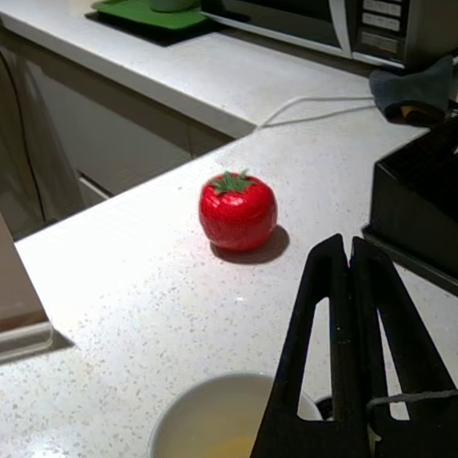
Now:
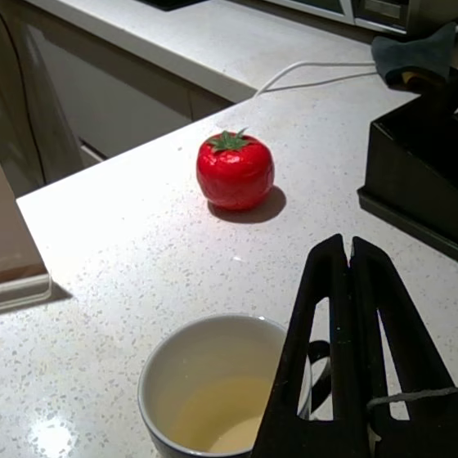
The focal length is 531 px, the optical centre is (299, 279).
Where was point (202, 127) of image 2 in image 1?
[203, 165]
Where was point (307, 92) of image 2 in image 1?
[307, 126]
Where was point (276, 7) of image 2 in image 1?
[274, 42]
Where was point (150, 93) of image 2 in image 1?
[149, 127]
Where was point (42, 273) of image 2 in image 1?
[43, 321]
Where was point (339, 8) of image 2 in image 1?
[336, 42]
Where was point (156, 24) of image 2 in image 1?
[155, 60]
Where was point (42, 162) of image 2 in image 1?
[40, 193]
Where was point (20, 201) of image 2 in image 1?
[18, 246]
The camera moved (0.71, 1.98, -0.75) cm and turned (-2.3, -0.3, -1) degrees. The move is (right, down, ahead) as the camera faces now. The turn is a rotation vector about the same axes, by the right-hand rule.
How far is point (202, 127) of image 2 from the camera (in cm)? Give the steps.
Same point in image 1: (203, 165)
Lens distortion: small
With the camera's turn undone = (203, 165) rotated by (2.3, 0.3, 1) degrees = (207, 141)
Shift in y = 141 - 127 = 14 px
Pixels from centre = 141 - 279 = -138 px
Depth = (focal length * move down - pixels from centre * move ahead) / shift = (531 * 1.98 - (-138) * (-0.75)) / 14 = (1051.38 - 103.5) / 14 = 947.88 / 14 = 67.7 cm
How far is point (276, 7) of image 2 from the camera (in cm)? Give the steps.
Same point in image 1: (274, 42)
Lens distortion: small
With the camera's turn undone = (274, 42) rotated by (2.3, 0.3, 1) degrees = (281, 16)
Shift in y = 16 - 7 = 9 px, too small to triangulate
Estimated depth: about 96.0 cm
